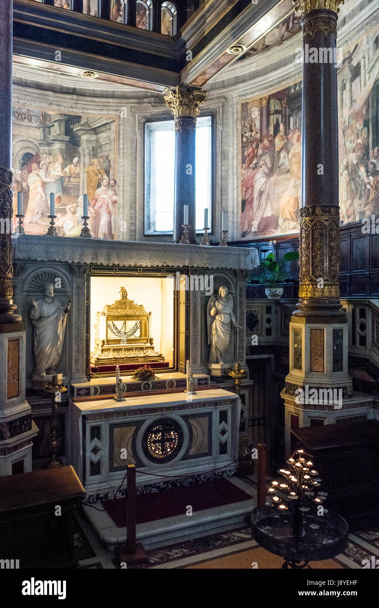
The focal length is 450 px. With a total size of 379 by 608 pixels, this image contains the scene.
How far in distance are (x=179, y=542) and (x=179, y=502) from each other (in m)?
0.80

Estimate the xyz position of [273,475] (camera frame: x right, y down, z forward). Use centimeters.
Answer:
(170, 345, 900)

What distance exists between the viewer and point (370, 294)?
9133mm

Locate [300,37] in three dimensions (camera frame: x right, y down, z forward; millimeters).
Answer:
(2882, -6878, 11531)

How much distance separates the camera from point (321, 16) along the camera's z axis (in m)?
6.87

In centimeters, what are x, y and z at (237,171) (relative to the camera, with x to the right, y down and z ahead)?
(142, -390, 1316)

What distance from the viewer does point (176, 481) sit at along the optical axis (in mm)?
6688

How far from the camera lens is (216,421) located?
7.07 m

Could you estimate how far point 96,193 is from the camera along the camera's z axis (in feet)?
44.5

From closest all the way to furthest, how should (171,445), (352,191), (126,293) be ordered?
(171,445) < (126,293) < (352,191)

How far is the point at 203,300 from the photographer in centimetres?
812

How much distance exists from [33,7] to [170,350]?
720cm

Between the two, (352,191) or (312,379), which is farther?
(352,191)

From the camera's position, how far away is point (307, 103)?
699 centimetres

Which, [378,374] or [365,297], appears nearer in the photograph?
[378,374]

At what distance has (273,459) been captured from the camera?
32.0ft

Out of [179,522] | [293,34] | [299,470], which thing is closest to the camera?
[299,470]

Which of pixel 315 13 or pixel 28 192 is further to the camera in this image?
pixel 28 192

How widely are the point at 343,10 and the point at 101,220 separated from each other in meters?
8.21

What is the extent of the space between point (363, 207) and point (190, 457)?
6.27 metres

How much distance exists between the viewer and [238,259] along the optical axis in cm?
817

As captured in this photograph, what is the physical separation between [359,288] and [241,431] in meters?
4.01

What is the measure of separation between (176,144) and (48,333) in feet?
20.1
